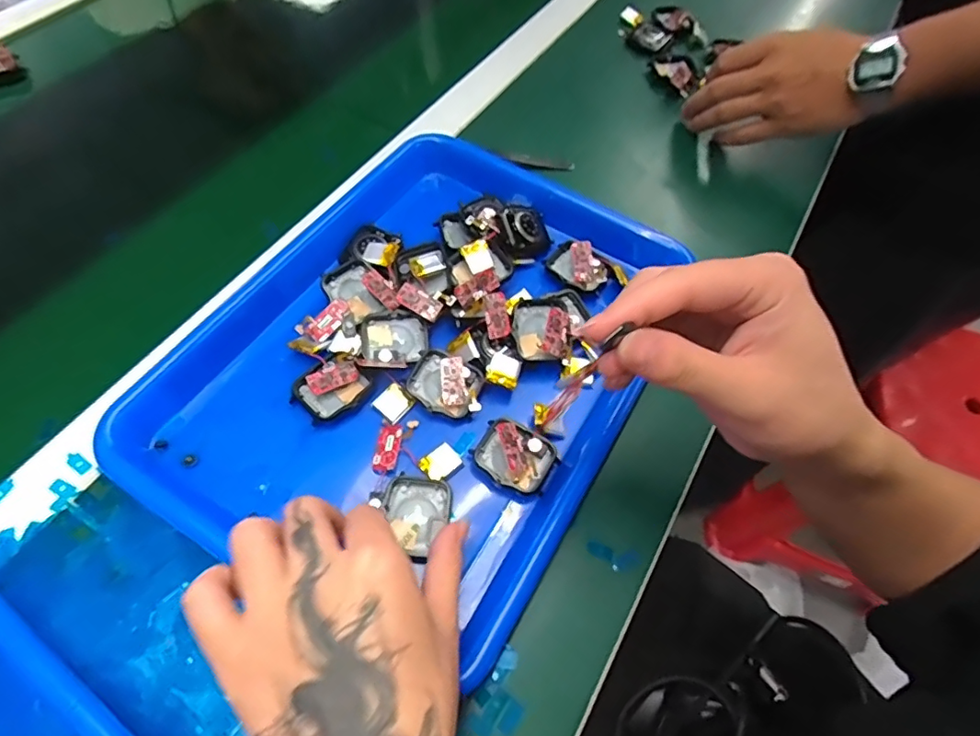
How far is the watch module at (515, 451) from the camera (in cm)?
32.3
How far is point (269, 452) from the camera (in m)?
0.34
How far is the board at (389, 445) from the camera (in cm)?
32.4
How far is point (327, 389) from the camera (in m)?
0.34
